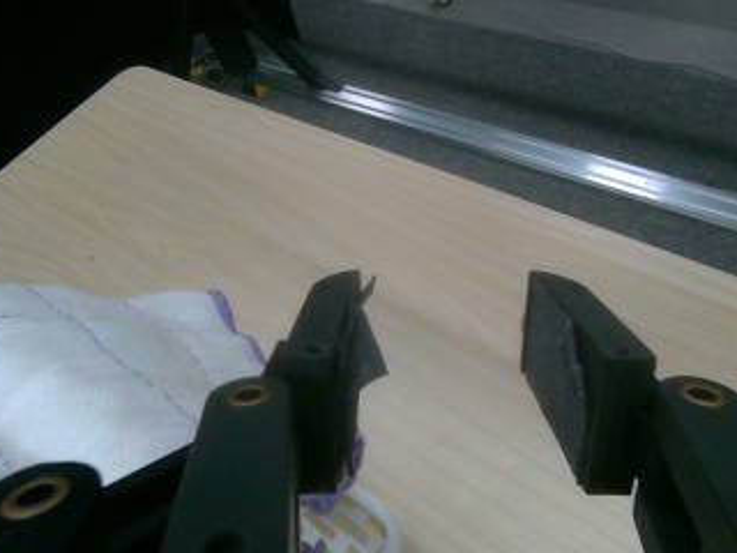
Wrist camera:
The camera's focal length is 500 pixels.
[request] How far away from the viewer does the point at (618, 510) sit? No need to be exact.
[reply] approx. 259 millimetres
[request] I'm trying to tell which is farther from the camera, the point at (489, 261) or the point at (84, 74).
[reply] the point at (84, 74)
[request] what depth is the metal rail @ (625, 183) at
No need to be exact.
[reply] approx. 1084 millimetres
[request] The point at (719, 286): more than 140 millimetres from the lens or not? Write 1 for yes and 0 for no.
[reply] 1
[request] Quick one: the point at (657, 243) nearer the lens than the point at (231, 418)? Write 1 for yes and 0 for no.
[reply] 0
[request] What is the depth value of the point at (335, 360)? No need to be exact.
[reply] approx. 73 millimetres
